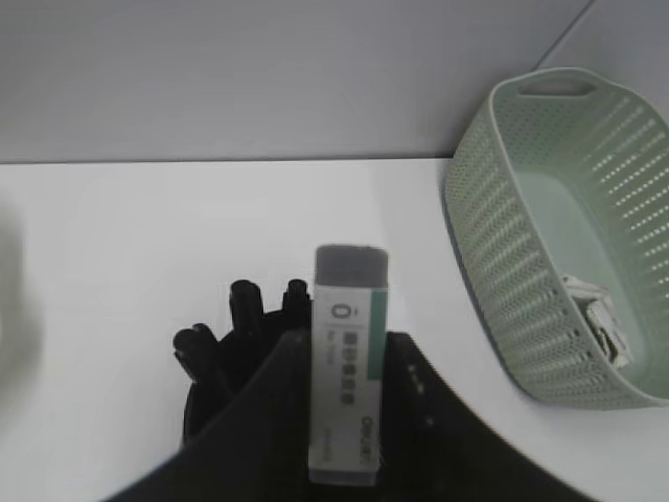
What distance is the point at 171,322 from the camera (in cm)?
28.6

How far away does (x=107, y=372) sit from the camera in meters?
0.266

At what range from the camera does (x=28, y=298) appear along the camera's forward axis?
0.272 metres

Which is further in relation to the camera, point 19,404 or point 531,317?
point 531,317

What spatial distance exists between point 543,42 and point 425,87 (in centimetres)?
7.0

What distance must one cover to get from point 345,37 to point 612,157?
9.14 inches

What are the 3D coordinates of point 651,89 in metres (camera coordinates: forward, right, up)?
(0.370, 0.227, 0.102)

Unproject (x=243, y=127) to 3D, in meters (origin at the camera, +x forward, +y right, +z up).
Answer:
(0.318, -0.057, 0.065)

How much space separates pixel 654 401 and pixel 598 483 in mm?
103

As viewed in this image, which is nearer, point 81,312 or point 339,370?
point 339,370

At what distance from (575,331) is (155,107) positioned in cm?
25.0

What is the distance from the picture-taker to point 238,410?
0.084 m

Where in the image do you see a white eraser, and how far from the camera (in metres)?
(350,366), 0.105 metres

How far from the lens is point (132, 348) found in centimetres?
27.4

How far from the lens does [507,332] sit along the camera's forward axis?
0.315 meters

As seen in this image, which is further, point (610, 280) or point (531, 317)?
point (610, 280)

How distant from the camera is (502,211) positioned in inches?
11.76

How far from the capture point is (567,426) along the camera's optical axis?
325 millimetres
